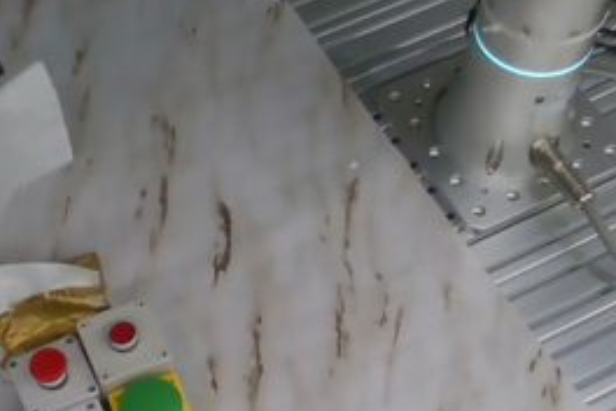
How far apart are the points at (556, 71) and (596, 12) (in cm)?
7.4
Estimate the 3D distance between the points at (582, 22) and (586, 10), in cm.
1.5
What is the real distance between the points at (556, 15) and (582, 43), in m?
0.066
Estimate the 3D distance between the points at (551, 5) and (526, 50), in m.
0.063
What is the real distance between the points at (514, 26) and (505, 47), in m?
0.031
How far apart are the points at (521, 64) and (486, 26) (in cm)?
5.1
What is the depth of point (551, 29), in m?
1.034
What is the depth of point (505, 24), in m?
1.054
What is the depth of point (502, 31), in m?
1.063
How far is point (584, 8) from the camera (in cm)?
101.6
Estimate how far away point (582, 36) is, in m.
1.055
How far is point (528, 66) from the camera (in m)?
1.082
